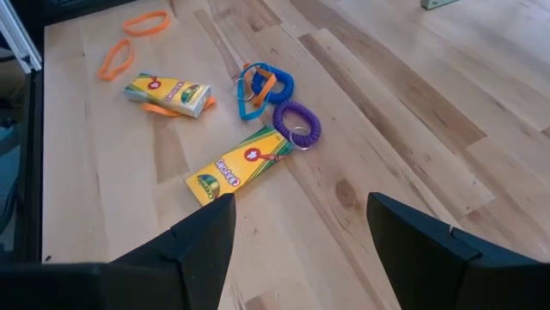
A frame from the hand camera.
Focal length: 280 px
Prompt: In this picture, how far from the camera is the spot at (100,259)? Report lengths in mm. No need to be exact. Answer in a sentence.
Response: In camera coordinates, the spot at (100,259) has a depth of 223mm.

Prompt: Verify: the spot at (58,40) has smaller depth from the camera than the spot at (222,186). Write 1 for yes and 0 for no.
Response: 0

Prompt: How far does the spot at (265,100) lie from the point of view of this shot? Report lengths in mm. No need to be exact. Answer in a sentence.
Response: The camera depth at the spot at (265,100) is 302mm.

